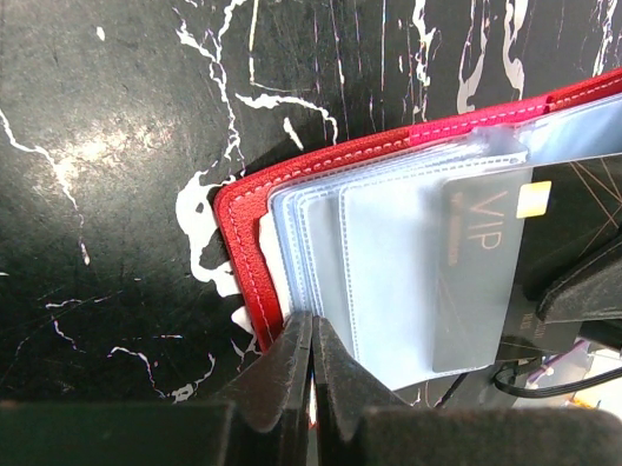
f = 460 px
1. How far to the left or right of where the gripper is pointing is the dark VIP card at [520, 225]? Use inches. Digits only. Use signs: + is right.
2.4
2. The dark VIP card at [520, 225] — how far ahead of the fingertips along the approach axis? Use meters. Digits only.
0.013
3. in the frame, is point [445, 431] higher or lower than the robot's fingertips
lower
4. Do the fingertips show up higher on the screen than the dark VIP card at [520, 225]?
no
